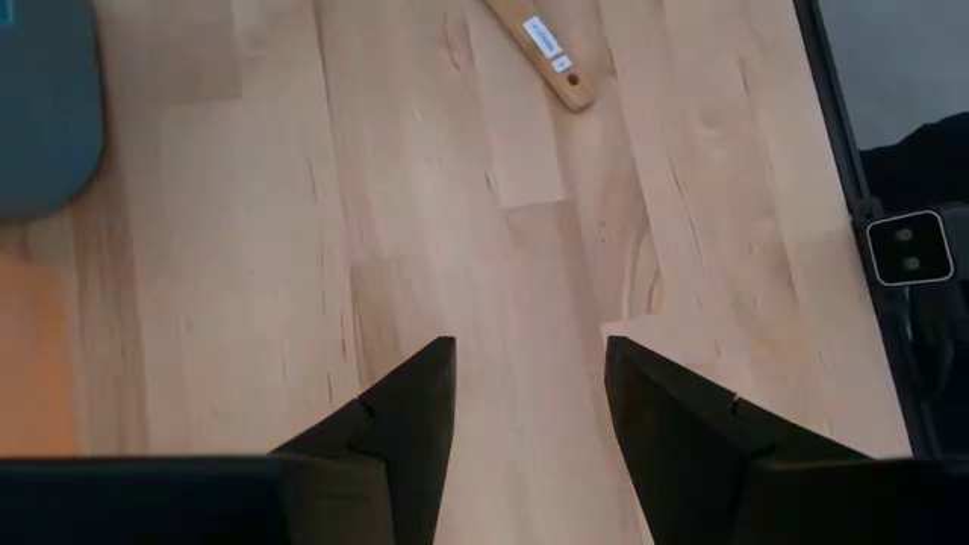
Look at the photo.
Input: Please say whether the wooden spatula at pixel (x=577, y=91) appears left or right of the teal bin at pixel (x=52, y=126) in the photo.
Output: right
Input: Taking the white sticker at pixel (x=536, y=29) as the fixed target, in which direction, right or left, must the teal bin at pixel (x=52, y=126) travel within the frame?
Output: right
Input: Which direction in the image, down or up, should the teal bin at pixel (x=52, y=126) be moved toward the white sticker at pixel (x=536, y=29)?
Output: up
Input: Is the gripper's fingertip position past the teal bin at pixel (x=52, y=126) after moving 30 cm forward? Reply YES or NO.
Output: YES
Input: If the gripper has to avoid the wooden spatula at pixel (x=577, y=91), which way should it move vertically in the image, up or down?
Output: down
